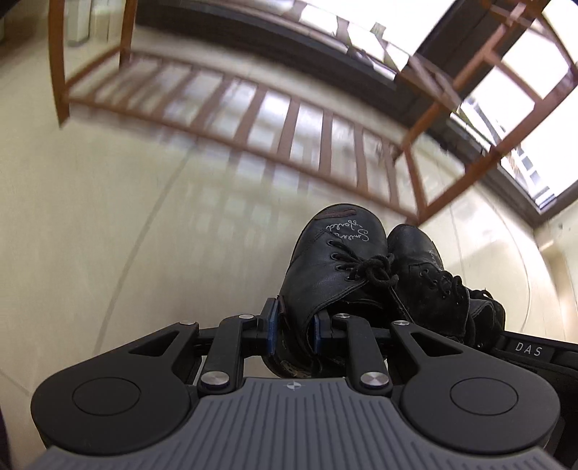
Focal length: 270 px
(1) closer one? the surface at [473, 264] / the surface at [377, 214]
Reply in plain English.
Solution: The surface at [377, 214] sits closer.
(2) Pick the nearer of the brown wooden shoe rack at [289, 119] and the floor at [90, 217]. Reply in plain English.
Solution: Should be the floor.
(3) For this image, is the camera closer to the surface at [245, 203] or not, when compared with the surface at [268, 8]?
Solution: Nope
(4) camera distance: the surface at [202, 112] less than the surface at [451, 169]?
Solution: Yep
(5) Find the distance between the surface at [238, 119] and the camera. Reply in plain English.
Solution: About 18.7 inches from the camera.
(6) Next, the distance between the floor at [90, 217] and the brown wooden shoe rack at [289, 119]. Reply in plain English.
Solution: I'd say 14.1 inches.
